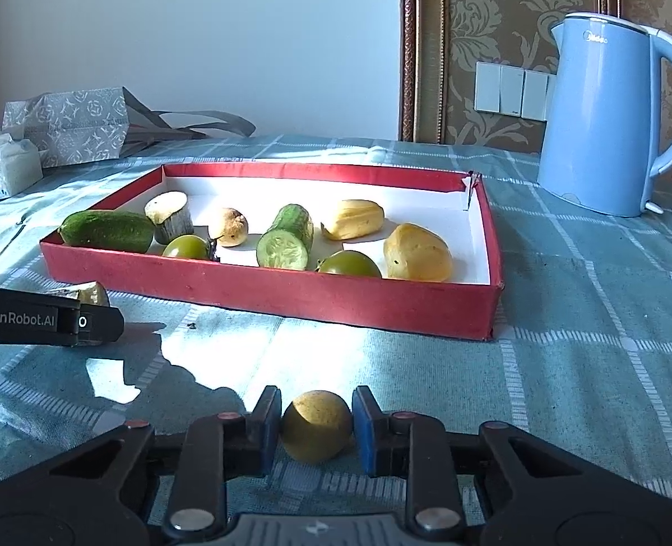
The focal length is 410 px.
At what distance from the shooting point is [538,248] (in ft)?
1.054

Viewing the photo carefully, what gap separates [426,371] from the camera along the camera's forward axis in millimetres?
199

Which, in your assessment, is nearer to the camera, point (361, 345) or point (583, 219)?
point (361, 345)

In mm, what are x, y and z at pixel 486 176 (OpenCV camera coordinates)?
(188, -121, 491)

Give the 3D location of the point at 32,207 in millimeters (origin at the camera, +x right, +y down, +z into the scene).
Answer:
(-380, -88, 424)

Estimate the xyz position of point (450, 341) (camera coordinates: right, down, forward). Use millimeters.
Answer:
(62, 36, 219)

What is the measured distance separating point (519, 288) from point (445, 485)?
22.9 cm

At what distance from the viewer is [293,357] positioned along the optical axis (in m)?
0.208

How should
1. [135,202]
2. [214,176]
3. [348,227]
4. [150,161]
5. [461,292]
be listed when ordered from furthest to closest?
[150,161] → [214,176] → [135,202] → [348,227] → [461,292]

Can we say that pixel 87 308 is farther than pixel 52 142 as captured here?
No

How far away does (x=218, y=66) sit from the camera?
0.763 meters

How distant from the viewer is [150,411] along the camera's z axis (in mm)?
171

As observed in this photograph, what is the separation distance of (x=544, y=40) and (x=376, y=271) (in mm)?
659

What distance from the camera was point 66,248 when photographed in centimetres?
24.8

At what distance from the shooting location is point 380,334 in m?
0.225

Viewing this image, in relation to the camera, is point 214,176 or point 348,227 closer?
point 348,227

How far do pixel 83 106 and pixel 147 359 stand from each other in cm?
56.1

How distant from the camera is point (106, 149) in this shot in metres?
0.566

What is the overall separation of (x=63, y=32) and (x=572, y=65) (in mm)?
1092

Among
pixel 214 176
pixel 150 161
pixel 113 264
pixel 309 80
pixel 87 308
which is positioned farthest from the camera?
pixel 309 80

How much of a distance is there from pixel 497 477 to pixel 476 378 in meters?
0.131

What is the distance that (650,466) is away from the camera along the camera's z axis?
5.34 inches

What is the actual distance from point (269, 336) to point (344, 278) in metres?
0.052
